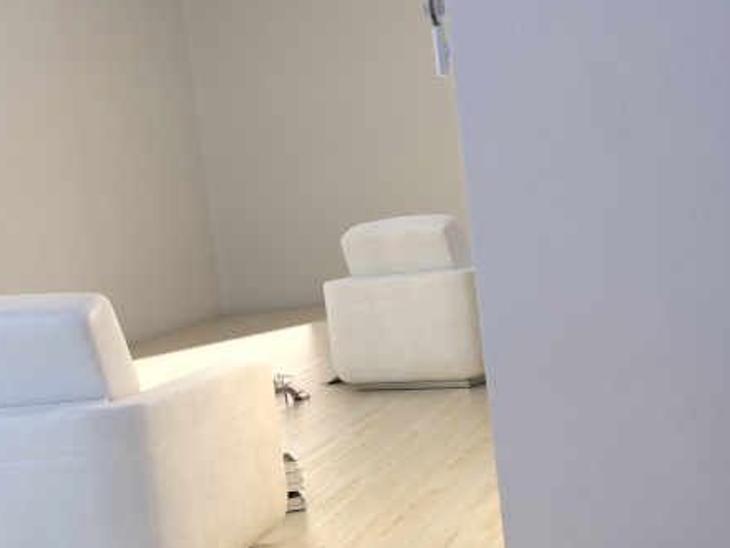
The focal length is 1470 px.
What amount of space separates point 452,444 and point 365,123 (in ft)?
28.0

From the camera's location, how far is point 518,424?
319 cm

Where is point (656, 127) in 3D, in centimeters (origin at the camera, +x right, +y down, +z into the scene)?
(59, -29, 306)

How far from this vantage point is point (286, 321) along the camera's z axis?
42.0 feet

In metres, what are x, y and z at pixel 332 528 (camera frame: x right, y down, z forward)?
(-0.10, 0.78, 4.44)

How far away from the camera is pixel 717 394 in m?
3.07

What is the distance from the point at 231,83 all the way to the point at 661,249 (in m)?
11.5

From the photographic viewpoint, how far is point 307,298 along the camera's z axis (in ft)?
46.8

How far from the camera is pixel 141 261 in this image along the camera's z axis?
41.7 feet

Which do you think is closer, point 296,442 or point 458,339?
point 296,442

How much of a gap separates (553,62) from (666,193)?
1.16 ft

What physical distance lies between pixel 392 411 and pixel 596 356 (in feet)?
12.0

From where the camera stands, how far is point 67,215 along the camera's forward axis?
11460mm

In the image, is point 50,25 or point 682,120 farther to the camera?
point 50,25

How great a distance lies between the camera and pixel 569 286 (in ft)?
10.3

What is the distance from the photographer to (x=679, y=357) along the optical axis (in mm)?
3088

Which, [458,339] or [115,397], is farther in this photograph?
[458,339]

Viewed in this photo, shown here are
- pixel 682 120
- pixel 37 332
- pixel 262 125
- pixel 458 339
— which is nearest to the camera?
pixel 682 120

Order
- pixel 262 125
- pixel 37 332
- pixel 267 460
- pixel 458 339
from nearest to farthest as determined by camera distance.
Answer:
1. pixel 37 332
2. pixel 267 460
3. pixel 458 339
4. pixel 262 125

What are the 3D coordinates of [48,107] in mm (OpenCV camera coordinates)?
(-2441, -1283, 11382)

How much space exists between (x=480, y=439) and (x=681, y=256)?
2745 millimetres

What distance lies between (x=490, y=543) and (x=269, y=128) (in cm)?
1048

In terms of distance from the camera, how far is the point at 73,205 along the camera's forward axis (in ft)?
38.0
